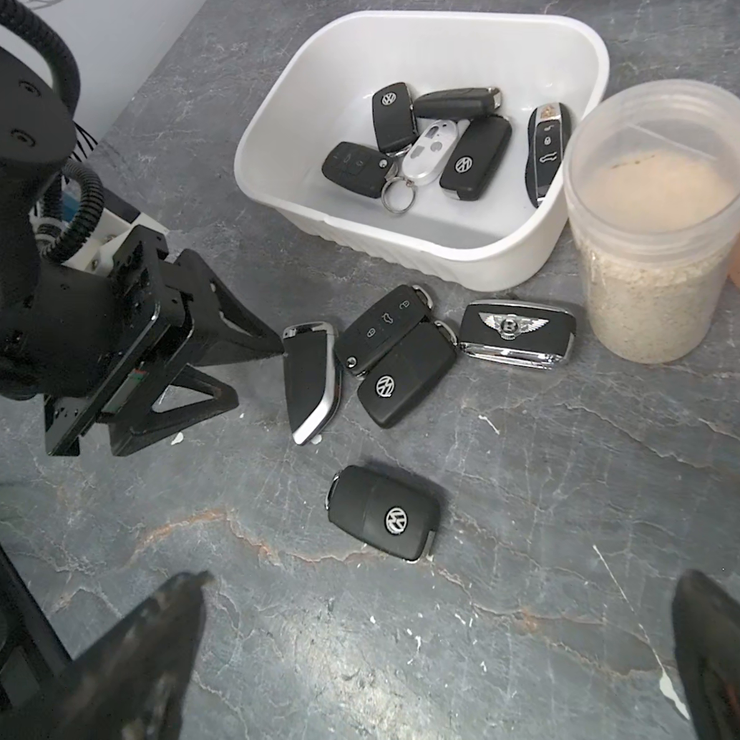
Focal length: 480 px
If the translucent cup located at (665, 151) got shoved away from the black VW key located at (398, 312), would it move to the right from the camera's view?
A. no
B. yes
B
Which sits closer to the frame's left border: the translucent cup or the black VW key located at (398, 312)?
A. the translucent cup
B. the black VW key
B
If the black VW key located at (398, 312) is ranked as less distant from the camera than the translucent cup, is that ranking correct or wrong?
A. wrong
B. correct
A
